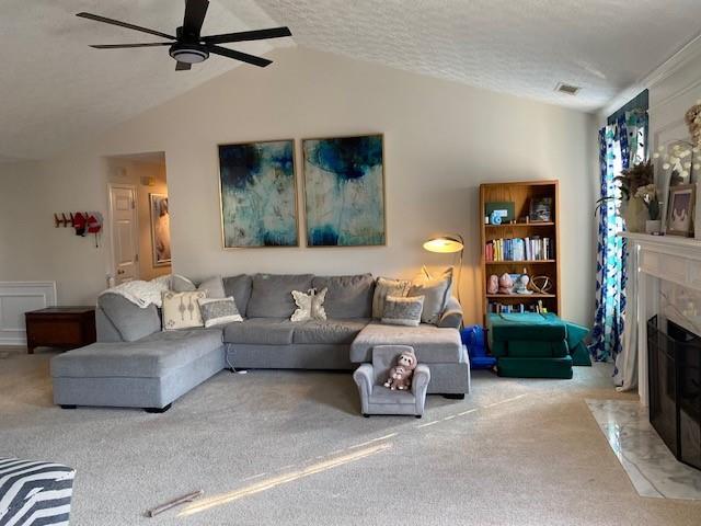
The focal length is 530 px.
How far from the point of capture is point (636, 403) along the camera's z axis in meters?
3.97

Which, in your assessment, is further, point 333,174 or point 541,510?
point 333,174

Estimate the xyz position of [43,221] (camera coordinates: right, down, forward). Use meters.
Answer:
(-3.87, -0.52, 6.64)

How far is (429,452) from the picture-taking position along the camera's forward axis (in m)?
3.29

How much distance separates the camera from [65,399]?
425cm

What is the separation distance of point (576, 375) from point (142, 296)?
4.13 m

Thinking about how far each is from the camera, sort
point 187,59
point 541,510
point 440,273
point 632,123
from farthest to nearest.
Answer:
1. point 440,273
2. point 632,123
3. point 187,59
4. point 541,510

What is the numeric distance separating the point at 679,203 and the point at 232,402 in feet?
11.5

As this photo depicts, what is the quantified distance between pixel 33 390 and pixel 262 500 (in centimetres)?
315

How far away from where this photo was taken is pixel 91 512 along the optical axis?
273 cm

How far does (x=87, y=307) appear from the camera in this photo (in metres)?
6.43

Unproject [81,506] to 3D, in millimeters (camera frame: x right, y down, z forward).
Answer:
(-1421, 1287, 2783)

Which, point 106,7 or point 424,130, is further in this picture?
point 424,130

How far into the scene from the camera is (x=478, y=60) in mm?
4473

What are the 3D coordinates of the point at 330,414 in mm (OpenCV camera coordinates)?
(-153, 1144, 3975)

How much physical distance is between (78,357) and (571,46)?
171 inches

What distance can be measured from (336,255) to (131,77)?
9.13ft

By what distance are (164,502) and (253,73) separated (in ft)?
15.3

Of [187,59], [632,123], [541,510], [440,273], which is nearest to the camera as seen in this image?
[541,510]

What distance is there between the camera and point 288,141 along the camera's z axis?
5.93 metres

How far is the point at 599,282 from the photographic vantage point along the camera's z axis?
5180 millimetres

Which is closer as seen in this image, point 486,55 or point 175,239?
point 486,55

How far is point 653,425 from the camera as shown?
3518mm
